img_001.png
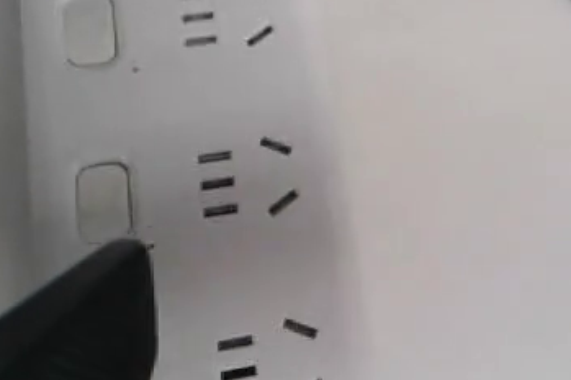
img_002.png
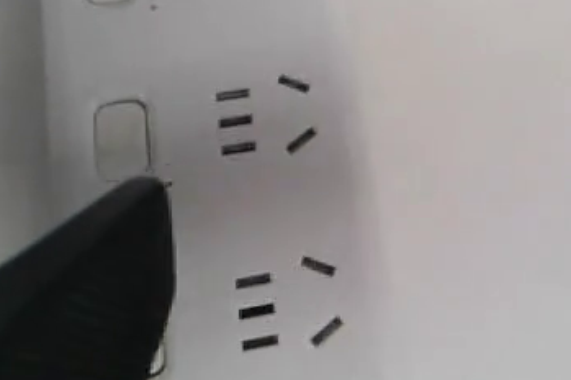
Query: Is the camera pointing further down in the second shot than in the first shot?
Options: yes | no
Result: yes
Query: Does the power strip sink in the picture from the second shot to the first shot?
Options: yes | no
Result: yes
